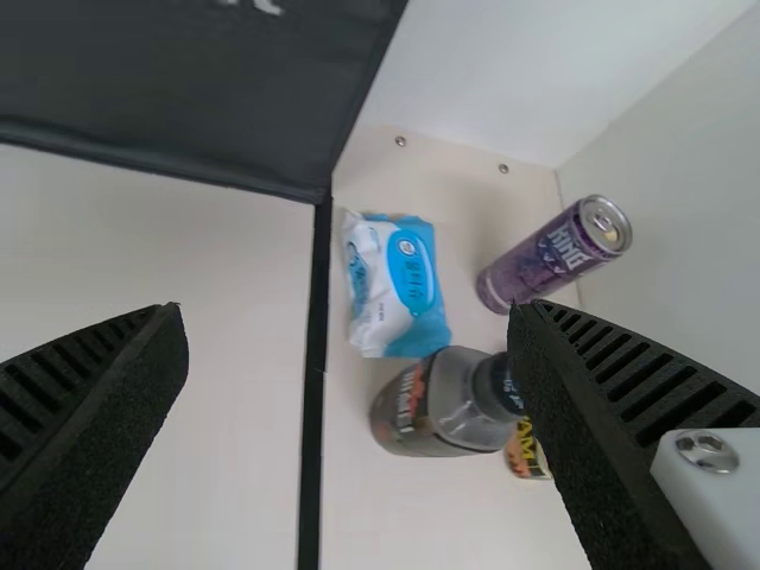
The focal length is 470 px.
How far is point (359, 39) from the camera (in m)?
0.30
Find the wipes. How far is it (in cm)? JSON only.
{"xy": [397, 291], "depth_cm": 39.0}
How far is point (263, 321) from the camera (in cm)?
39.7
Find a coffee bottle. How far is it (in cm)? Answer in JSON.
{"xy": [432, 410], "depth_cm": 29.6}
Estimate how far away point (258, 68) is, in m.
0.32
